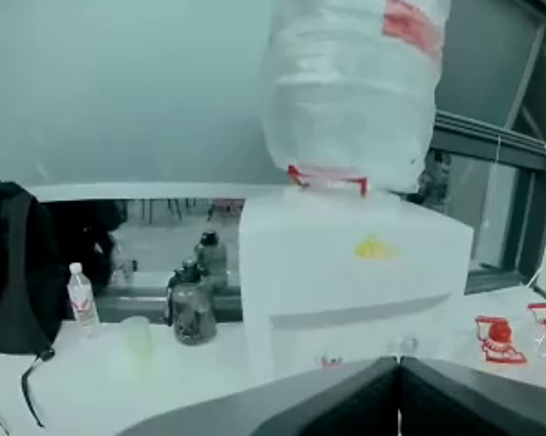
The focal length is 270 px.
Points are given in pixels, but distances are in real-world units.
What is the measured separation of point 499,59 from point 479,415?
147.3cm

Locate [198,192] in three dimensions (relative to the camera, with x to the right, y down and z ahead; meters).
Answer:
(-0.235, -0.078, 0.922)

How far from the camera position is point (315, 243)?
28.4 cm

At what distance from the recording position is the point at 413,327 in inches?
13.76

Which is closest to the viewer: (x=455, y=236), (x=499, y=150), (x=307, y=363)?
(x=455, y=236)

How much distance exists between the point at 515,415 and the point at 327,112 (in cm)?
31.1

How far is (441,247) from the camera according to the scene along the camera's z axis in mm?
294

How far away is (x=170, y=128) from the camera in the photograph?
0.888 meters

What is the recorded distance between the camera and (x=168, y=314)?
0.760m

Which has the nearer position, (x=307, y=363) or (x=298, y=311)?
(x=298, y=311)

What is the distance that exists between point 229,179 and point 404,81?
0.701m

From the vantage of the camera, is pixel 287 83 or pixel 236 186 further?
pixel 236 186

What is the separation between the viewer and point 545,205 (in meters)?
0.881

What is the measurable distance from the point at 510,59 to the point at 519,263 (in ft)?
3.588

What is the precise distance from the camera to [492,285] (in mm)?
993

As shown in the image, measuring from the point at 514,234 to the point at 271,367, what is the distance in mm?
1470

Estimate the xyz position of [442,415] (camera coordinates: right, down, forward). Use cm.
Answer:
(4.7, 6.4, 6.4)

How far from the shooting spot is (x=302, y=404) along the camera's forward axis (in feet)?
0.243

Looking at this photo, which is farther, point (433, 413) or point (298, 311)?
point (298, 311)

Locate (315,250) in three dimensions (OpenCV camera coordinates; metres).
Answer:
(0.041, 0.034, 0.285)

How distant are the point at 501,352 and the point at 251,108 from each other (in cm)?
100.5

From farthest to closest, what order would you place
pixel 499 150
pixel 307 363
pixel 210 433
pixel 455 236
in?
1. pixel 499 150
2. pixel 307 363
3. pixel 455 236
4. pixel 210 433

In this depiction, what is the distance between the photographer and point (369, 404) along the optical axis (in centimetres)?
8.0
